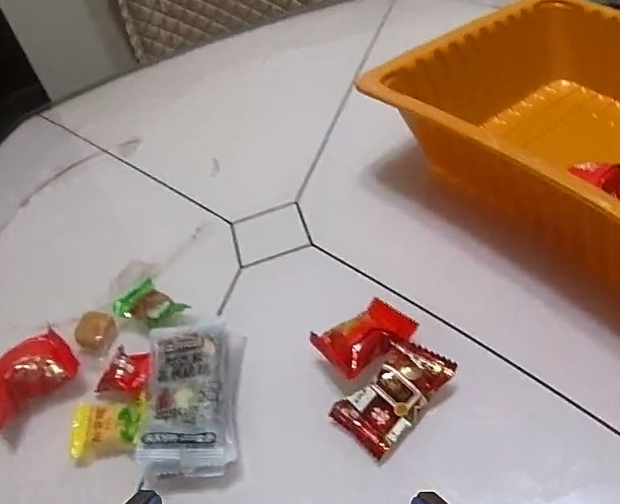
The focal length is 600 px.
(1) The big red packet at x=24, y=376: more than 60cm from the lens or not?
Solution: no
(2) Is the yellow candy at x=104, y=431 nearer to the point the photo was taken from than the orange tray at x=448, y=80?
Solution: yes
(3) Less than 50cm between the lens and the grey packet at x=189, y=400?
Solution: yes
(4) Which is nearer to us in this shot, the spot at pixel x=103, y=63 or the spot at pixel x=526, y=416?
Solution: spot at pixel x=526, y=416
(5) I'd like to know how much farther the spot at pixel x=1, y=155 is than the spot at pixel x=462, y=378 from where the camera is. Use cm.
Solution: 32.6
